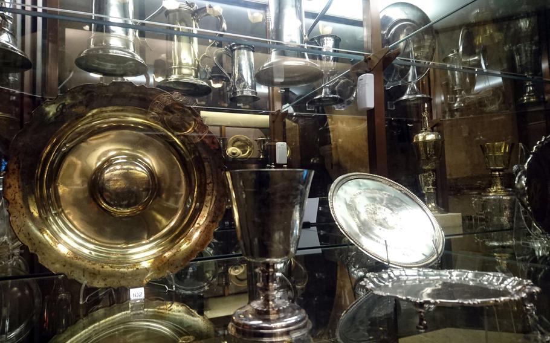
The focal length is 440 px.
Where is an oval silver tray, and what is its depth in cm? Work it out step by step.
Position in the image: (447, 287)
Edge pixels: (358, 283), (540, 290)
Apparent span = sqrt((540 - 358)**2 + (290 - 283)**2) = 182 px
Real span ~ 32.5 cm
Depth = focal length * real span / apparent span = 440 * 32.5 / 182 = 78.6 cm
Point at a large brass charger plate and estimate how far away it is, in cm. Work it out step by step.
Position in the image: (115, 183)
Edge pixels: (4, 183), (223, 185)
Apparent span = sqrt((223 - 4)**2 + (185 - 183)**2) = 219 px
Real span ~ 47.7 cm
Depth = focal length * real span / apparent span = 440 * 47.7 / 219 = 95.8 cm
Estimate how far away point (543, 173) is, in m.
1.113
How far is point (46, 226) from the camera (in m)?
0.884
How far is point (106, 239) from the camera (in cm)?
93.5
